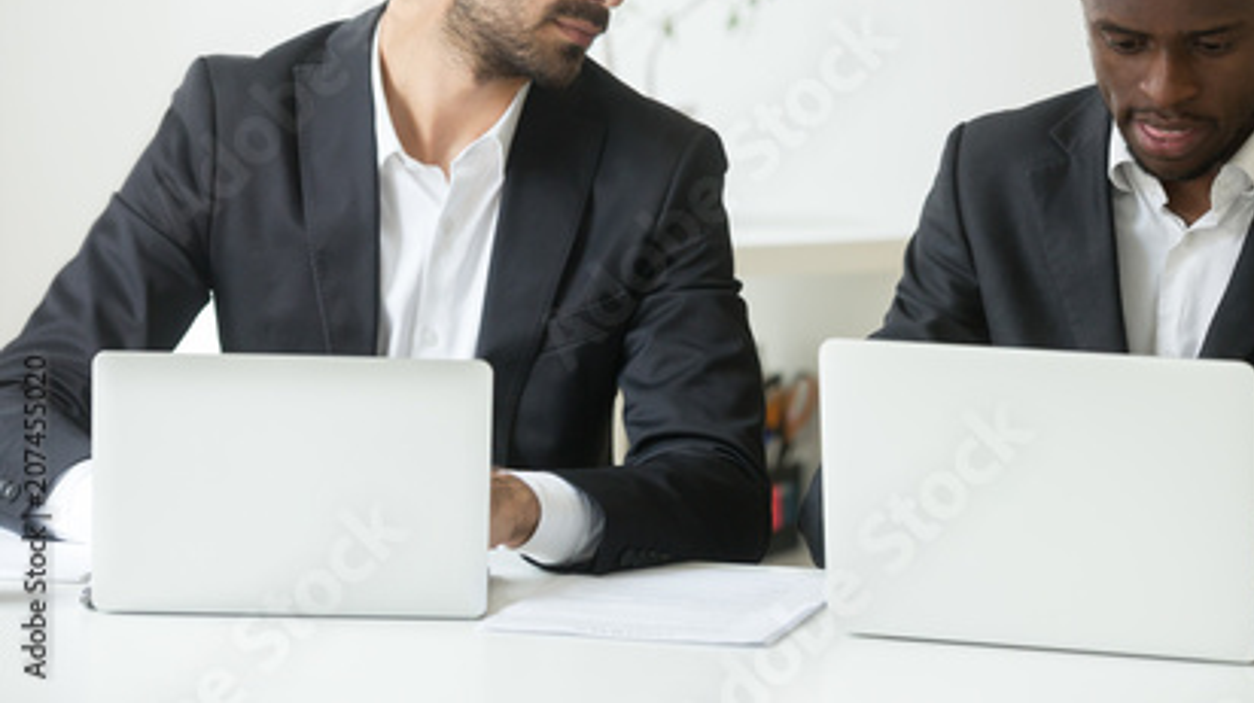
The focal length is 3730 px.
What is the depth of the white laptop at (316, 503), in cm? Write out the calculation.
Edges: (92, 482), (490, 490)
Physical size ≈ 32.2 cm
Apparent size = √((490 − 92)² + (490 − 482)²) = 398 px
Depth = focal length × physical size ÷ apparent size = 3730 × 32.2 ÷ 398 = 301.8 cm
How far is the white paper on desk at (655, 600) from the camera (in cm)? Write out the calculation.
Edges: (495, 610), (822, 608)
Physical size ≈ 27.1 cm
Apparent size = √((822 − 495)² + (610 − 608)²) = 327 px
Depth = focal length × physical size ÷ apparent size = 3730 × 27.1 ÷ 327 = 309.1 cm
